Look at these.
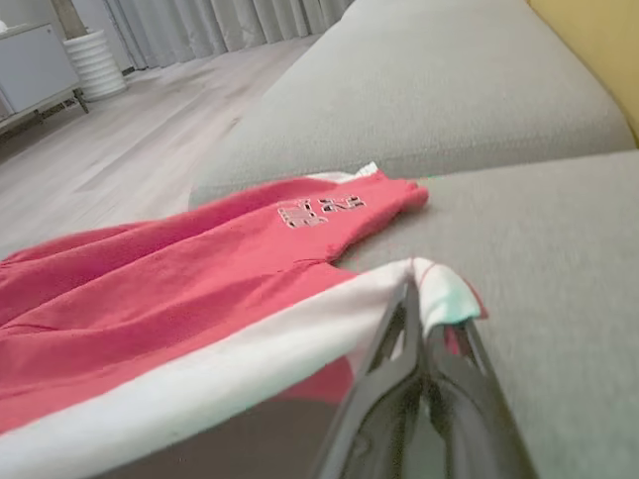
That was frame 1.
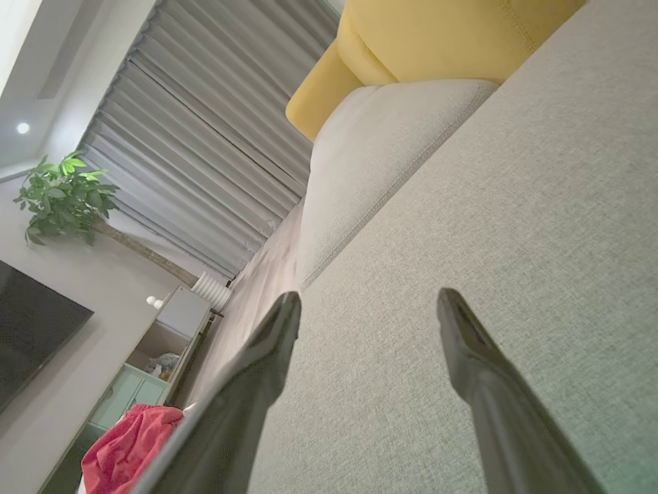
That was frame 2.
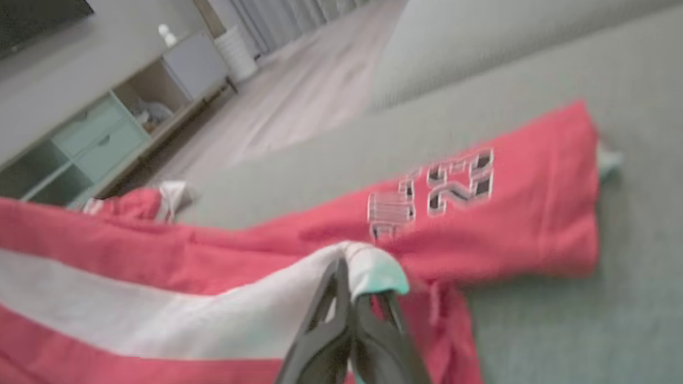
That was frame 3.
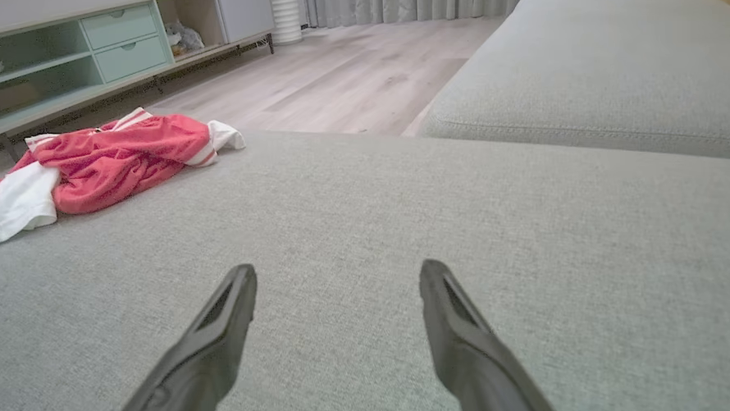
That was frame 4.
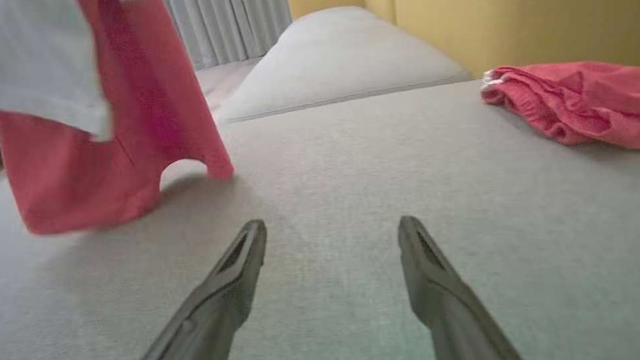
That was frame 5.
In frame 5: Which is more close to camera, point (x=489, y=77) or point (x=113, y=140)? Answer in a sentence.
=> Comparing how far point (x=489, y=77) and point (x=113, y=140) are from the camera, the nearer is point (x=113, y=140).
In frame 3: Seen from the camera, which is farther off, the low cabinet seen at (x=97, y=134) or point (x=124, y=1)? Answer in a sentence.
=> Given the low cabinet seen at (x=97, y=134) and point (x=124, y=1), the farther one from the lens is point (x=124, y=1).
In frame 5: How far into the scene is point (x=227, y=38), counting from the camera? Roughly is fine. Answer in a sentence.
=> Point (x=227, y=38) appears at a camera distance of 368 centimetres.
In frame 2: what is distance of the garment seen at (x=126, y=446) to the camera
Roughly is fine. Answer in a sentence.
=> Looking through the camera, the garment seen at (x=126, y=446) is about 45 centimetres away.
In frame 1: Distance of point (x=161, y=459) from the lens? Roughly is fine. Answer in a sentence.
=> From where the picture was taken, point (x=161, y=459) is about 22 centimetres away.
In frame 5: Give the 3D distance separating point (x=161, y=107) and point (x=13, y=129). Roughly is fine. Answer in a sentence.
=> As the crow flies, point (x=161, y=107) to point (x=13, y=129) is 10 centimetres.
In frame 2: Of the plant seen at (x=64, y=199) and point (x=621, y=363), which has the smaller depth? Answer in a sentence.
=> Between the plant seen at (x=64, y=199) and point (x=621, y=363), the one closer to the camera is point (x=621, y=363).
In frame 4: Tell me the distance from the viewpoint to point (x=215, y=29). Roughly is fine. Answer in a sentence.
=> The camera is separated from point (x=215, y=29) by 262 centimetres.
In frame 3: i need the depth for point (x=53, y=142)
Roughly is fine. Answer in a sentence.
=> Point (x=53, y=142) has a depth from the camera of 195 centimetres.
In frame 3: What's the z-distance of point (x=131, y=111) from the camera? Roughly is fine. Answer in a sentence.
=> Along the camera's viewing axis, point (x=131, y=111) is 263 centimetres out.
